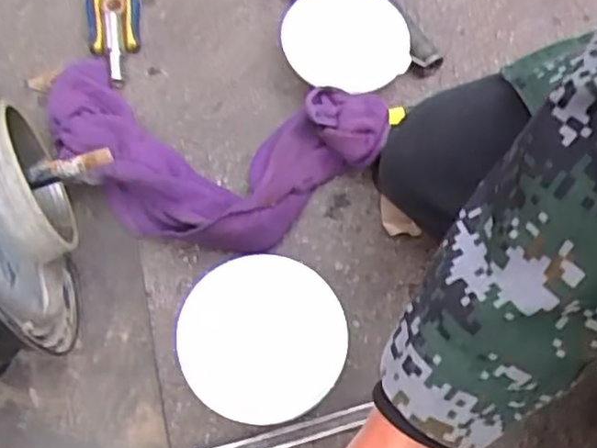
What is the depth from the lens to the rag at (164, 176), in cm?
65.4
